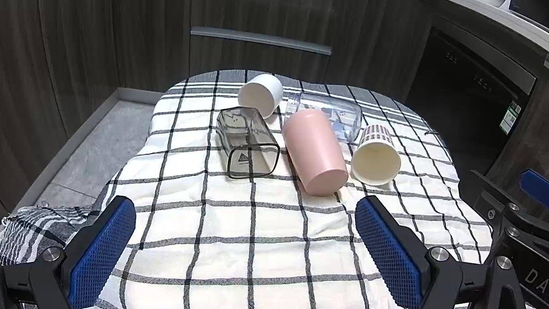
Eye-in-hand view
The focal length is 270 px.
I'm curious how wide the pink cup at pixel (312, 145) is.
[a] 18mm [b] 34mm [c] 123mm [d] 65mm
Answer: [d] 65mm
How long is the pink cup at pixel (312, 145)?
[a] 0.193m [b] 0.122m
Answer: [b] 0.122m
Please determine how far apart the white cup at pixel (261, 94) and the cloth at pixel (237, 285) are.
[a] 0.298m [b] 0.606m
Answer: [a] 0.298m
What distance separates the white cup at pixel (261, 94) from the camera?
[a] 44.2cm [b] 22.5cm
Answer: [a] 44.2cm
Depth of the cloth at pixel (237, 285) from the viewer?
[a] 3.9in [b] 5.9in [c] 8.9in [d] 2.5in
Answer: [c] 8.9in
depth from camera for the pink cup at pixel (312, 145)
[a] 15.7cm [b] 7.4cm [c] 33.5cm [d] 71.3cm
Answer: [c] 33.5cm
